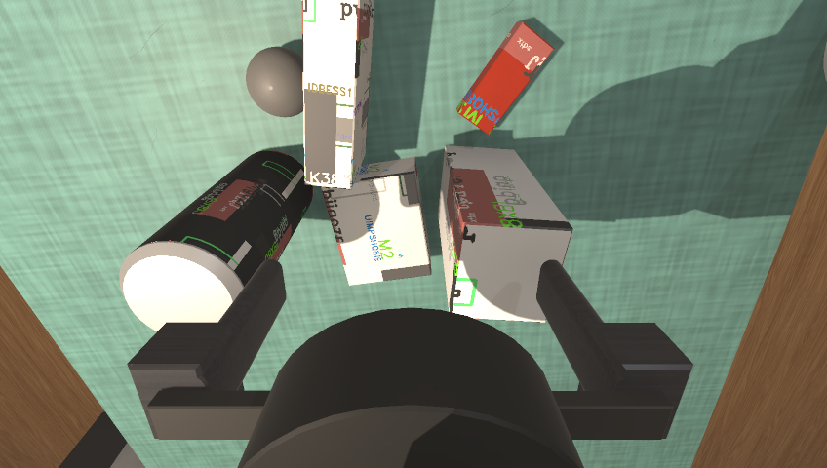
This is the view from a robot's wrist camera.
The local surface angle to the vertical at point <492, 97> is 90°.
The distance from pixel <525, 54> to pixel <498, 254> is 13 cm.
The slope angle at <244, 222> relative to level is 90°.
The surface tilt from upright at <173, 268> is 90°.
